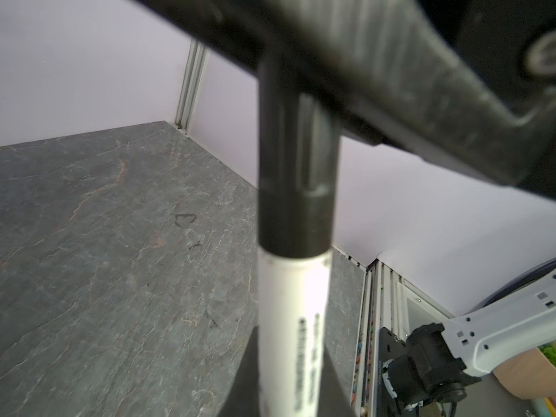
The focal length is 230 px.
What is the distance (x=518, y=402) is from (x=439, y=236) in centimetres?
37.9

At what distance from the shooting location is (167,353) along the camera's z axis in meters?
0.309

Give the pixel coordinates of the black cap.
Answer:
(295, 202)

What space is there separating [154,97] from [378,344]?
0.763 meters

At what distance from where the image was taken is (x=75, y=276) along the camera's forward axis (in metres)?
0.321

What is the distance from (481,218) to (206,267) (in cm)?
63.9

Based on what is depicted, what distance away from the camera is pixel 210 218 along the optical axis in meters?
0.505

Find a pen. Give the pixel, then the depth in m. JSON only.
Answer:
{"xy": [292, 325], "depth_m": 0.052}

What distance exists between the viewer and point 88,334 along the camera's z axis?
0.286 metres

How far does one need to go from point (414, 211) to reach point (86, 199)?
71.2cm

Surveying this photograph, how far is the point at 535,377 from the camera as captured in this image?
1.675 ft

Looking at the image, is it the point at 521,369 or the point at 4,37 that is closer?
the point at 4,37

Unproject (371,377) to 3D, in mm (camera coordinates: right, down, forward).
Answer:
(168, 282, 422)

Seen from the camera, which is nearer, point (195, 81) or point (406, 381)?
point (406, 381)

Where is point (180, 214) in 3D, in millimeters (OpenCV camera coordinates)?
(-195, 11, 476)

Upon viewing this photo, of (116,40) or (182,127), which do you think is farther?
(182,127)

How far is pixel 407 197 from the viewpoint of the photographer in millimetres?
599

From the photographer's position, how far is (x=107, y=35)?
0.447 meters

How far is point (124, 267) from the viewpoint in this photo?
35.7 centimetres
